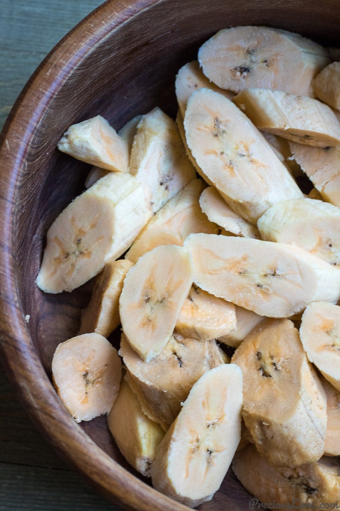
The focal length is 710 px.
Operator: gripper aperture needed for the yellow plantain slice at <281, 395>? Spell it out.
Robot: thirty-one millimetres
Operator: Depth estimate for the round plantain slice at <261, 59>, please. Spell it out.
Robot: three hundred eleven millimetres
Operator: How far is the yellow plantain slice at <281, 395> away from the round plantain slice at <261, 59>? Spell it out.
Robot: one hundred forty-five millimetres
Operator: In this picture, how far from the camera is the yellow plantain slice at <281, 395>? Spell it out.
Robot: two hundred seventy-six millimetres
